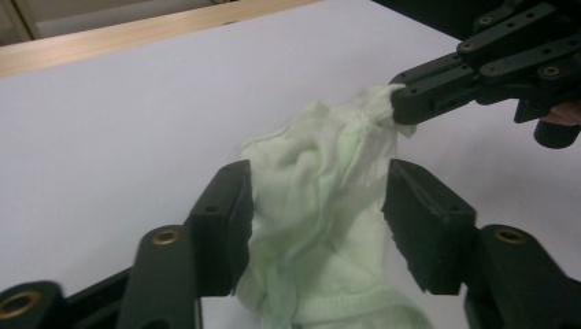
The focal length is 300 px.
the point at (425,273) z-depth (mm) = 71
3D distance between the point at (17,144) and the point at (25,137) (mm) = 8
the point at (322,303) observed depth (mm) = 128
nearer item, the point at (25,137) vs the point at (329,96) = point at (25,137)
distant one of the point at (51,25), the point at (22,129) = point at (51,25)
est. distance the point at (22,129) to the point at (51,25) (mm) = 1314
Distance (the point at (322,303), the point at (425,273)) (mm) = 69
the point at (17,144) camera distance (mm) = 209
